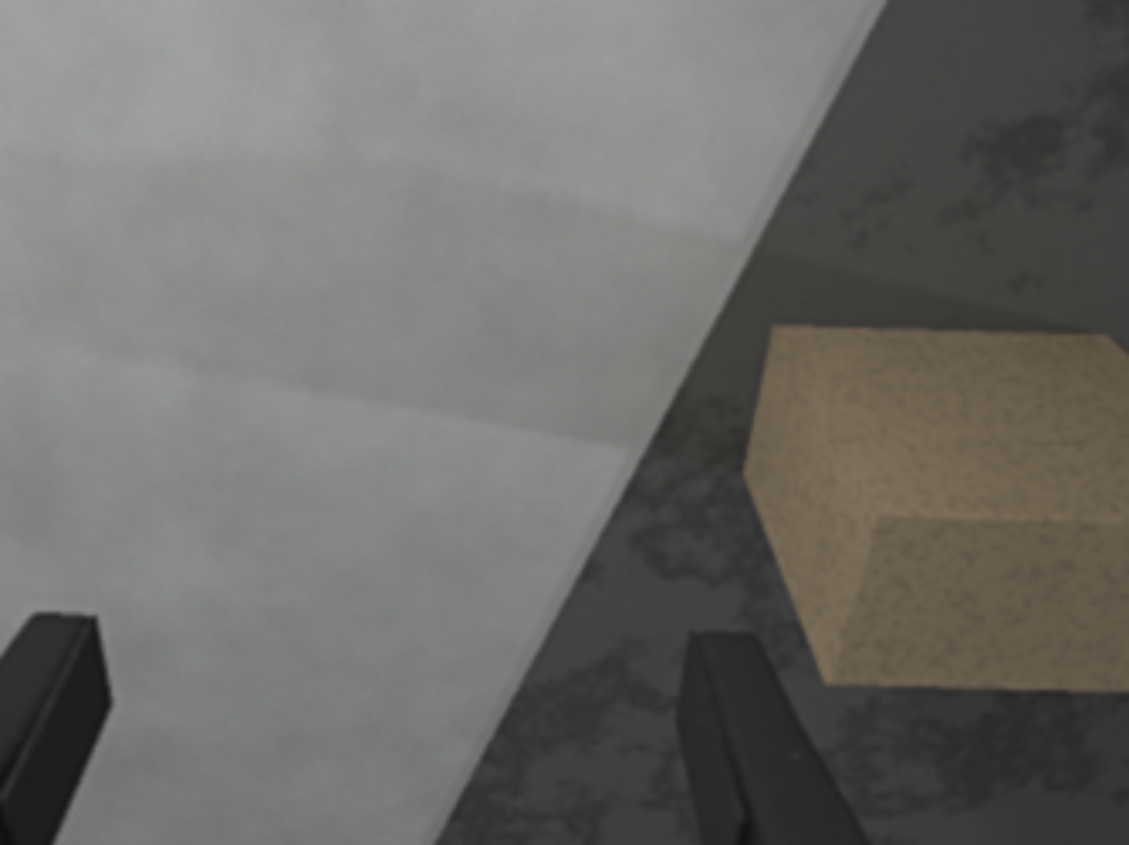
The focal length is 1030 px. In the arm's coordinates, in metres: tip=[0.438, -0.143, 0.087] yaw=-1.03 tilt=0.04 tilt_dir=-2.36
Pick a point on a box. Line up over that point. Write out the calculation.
Box: at (1009, 515)
Going straight down, the gripper lands at: (429, 246)
Gap right in the image ≈ 0.132 m
Gap up in the image ≈ -0.022 m
Image right, in the arm's axes = (cos(yaw), sin(yaw)) = (cos(-1.03), sin(-1.03)) = (0.515, -0.857)
Image up, in the arm's axes = (-sin(yaw), cos(yaw)) = (0.857, 0.515)
Move = gap right × image right + gap up × image up = 0.132 × (0.515, -0.857) + (-0.022) × (0.857, 0.515) = (0.049, -0.124) m
Target = tip + move = (0.438, -0.143) + (0.049, -0.124) = (0.487, -0.267) m
Length of the move = √(0.049² + (-0.124)²) = 0.133 m
Lined up before the move (within 0.02 m)? 0.133 ≥ 0.02, so no
